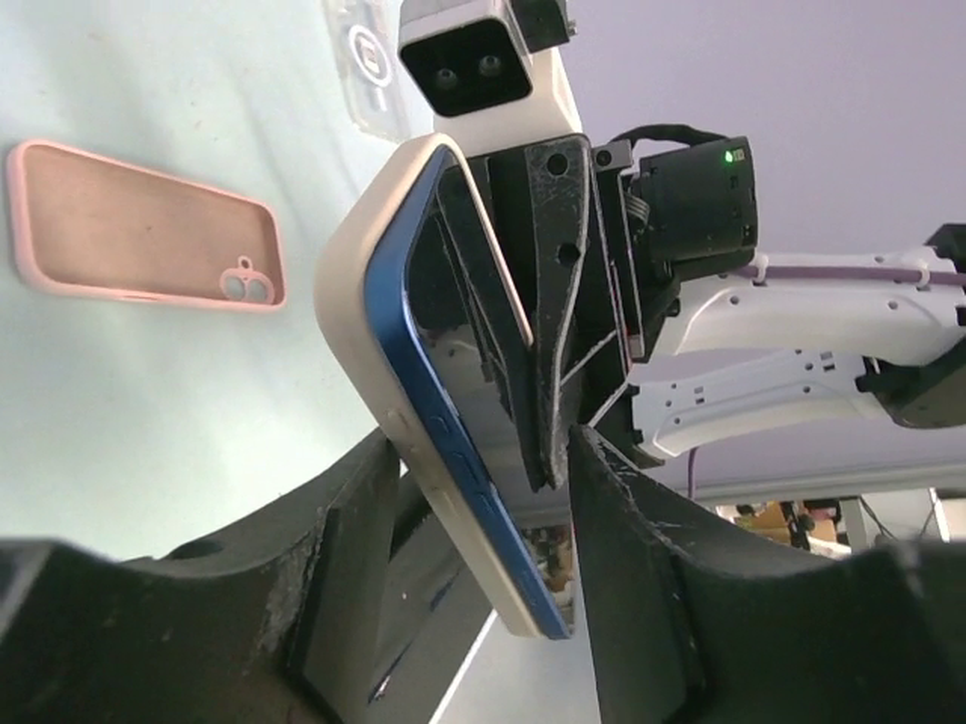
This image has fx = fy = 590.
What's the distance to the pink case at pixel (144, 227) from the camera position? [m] About 0.320 metres.
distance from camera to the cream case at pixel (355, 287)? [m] About 0.103 metres.
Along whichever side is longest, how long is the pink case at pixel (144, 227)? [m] About 0.150 metres.
